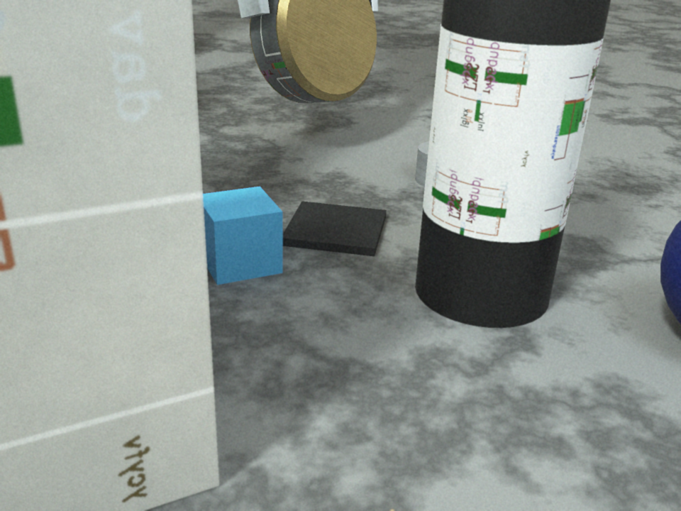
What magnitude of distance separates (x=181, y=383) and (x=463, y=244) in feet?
0.45

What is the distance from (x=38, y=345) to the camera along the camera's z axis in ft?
0.54

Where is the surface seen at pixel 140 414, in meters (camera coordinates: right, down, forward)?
(-0.053, 0.042, 0.187)

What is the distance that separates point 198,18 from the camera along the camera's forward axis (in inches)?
36.27

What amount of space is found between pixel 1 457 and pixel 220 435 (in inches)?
2.90

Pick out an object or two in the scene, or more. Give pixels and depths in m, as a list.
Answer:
- block (242, 235): 0.312 m

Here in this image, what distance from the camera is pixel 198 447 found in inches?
7.92

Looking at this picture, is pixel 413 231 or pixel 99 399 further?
pixel 413 231

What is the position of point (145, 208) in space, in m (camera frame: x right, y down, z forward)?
(-0.045, -0.011, 0.163)

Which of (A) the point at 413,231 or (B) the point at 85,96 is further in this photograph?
(A) the point at 413,231

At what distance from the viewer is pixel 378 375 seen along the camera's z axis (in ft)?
0.86

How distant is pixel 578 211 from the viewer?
0.41 m

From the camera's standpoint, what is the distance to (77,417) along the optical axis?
179 millimetres

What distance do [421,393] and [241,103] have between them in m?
0.38

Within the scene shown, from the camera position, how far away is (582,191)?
0.43 meters

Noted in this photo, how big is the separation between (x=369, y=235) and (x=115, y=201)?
0.21m

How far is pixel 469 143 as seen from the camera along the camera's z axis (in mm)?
264

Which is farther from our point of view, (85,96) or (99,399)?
(99,399)
